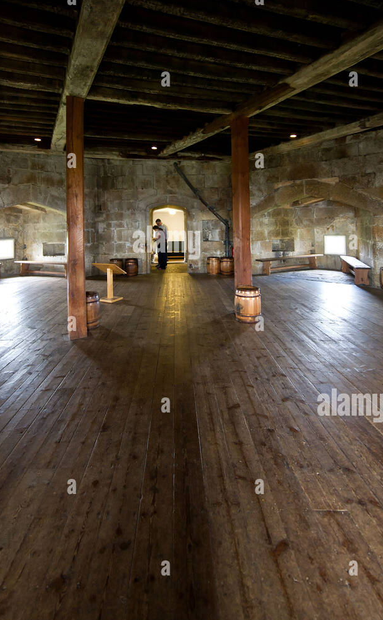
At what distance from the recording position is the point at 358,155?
7551 mm

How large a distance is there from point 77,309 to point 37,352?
0.83 meters

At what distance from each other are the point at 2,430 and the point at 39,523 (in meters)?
0.98

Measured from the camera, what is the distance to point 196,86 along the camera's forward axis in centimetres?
468

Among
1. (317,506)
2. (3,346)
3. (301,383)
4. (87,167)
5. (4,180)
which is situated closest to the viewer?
(317,506)

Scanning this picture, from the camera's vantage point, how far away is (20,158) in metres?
7.98

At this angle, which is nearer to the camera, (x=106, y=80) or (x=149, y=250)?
(x=106, y=80)

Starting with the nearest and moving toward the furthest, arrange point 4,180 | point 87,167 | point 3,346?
point 3,346
point 4,180
point 87,167

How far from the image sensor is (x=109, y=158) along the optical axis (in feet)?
30.1

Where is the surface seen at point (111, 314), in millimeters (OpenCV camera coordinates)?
(-1332, 52, 5838)

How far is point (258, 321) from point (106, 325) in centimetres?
219

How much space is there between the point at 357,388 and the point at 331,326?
2059mm

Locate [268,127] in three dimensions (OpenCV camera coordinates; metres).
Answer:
(1.49, -3.53, 6.69)

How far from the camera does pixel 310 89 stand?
16.8 ft

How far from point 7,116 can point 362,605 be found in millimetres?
6961

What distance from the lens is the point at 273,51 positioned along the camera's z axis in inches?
145

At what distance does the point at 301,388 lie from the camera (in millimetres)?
3158

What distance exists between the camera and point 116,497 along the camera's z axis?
6.27 feet

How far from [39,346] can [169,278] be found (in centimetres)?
572

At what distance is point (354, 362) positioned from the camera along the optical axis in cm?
376

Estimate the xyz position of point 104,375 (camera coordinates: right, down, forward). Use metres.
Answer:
(-0.83, 0.60, 3.43)

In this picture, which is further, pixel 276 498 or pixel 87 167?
pixel 87 167

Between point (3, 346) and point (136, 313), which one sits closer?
point (3, 346)
